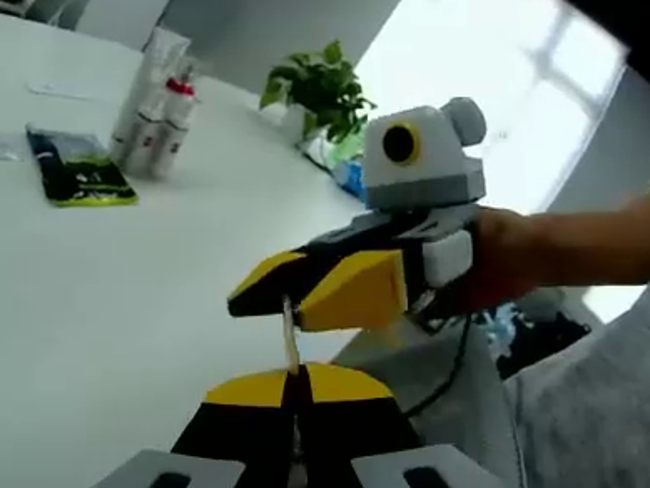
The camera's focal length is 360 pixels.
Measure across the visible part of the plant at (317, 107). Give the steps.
Actual size ≈ 36.7 cm
Opposite edges: (289, 55), (337, 143)
Apparent size = sqrt((337 - 289)^2 + (143 - 55)^2) = 100 px
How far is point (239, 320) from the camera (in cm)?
32.6
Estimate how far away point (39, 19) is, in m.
1.356
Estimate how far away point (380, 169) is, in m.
0.220
